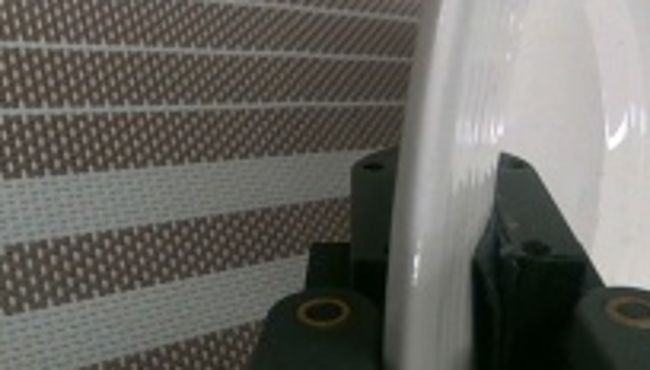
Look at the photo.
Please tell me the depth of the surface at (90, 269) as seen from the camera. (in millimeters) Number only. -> 125
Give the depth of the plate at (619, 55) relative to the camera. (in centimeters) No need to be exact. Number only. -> 19
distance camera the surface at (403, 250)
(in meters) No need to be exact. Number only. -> 0.07
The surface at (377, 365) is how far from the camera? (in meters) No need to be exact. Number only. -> 0.07
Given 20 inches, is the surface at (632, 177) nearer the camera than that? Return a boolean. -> True
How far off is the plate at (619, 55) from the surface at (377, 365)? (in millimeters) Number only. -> 153
